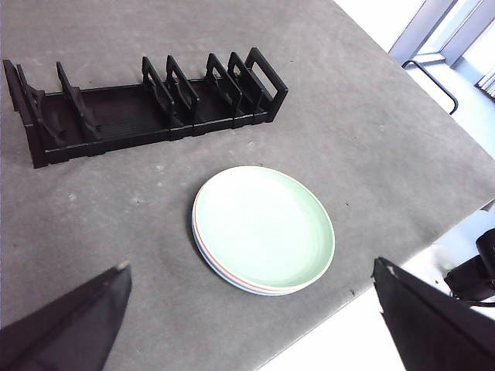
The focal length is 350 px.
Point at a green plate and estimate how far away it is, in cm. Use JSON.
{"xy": [265, 228], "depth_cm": 52.2}
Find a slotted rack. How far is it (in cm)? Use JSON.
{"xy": [73, 123], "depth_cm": 50.6}
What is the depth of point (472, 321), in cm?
8.0
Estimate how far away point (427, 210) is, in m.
0.679
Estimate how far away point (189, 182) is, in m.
0.529
